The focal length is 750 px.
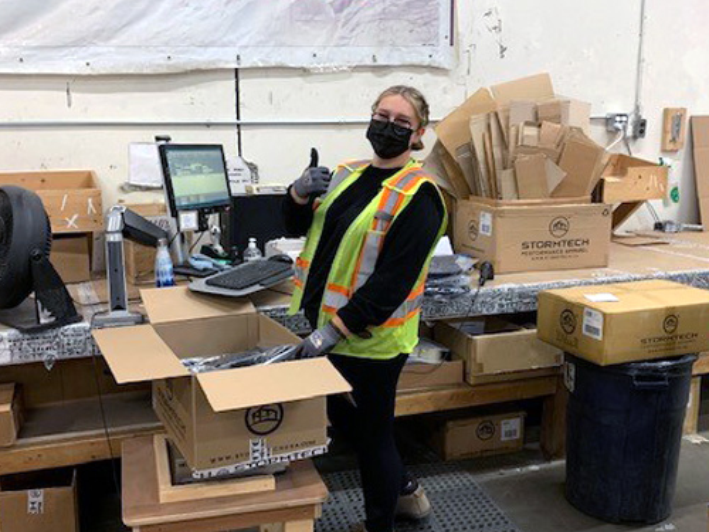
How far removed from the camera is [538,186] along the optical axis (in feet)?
10.5

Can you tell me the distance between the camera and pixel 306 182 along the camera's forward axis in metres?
2.34

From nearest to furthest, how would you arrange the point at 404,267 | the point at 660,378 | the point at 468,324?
the point at 404,267, the point at 660,378, the point at 468,324

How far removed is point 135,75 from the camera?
3205 mm

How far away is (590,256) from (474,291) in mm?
713

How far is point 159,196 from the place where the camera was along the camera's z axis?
3.29 meters

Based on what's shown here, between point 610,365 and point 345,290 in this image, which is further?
point 610,365

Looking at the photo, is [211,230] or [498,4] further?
[498,4]

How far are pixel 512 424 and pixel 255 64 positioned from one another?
76.7 inches

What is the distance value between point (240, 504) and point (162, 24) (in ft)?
7.08

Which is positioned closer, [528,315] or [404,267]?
[404,267]

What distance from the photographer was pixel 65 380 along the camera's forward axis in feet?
9.10

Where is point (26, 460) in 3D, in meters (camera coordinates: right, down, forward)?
(-1.07, 0.63, 2.42)

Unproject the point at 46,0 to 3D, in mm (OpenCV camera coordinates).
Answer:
(-1260, -1084, 3012)

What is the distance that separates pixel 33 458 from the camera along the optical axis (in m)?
2.43

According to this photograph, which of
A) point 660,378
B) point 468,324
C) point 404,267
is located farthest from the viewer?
point 468,324

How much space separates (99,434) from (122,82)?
59.9 inches

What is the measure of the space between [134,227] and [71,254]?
0.64 metres

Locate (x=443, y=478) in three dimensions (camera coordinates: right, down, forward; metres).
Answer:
(0.36, 0.86, 3.09)

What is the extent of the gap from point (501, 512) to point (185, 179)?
66.5 inches

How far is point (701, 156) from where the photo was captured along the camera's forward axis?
4.27 metres

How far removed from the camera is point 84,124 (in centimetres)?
315

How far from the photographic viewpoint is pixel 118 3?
3115 mm
